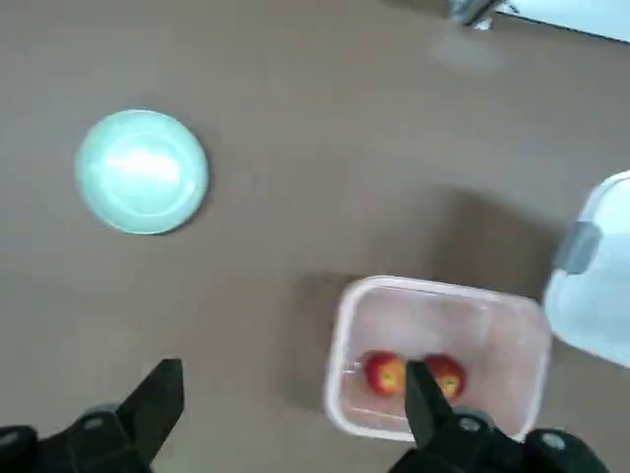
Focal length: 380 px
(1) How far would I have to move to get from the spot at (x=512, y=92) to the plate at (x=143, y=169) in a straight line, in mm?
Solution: about 667 millimetres
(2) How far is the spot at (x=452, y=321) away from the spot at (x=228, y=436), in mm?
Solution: about 457 millimetres
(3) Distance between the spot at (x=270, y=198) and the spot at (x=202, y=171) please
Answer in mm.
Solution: about 120 millimetres
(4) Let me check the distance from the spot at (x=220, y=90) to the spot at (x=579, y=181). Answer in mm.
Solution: about 683 millimetres
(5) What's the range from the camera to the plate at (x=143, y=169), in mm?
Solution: about 625 millimetres
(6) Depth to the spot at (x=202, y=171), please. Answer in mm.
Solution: about 628 millimetres
